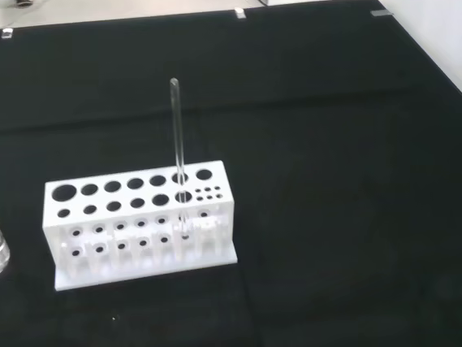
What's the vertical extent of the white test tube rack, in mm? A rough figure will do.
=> Approx. 88 mm
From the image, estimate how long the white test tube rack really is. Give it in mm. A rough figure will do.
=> Approx. 227 mm
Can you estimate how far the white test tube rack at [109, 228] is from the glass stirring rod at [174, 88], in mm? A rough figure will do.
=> Approx. 201 mm
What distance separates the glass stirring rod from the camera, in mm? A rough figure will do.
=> Approx. 518 mm
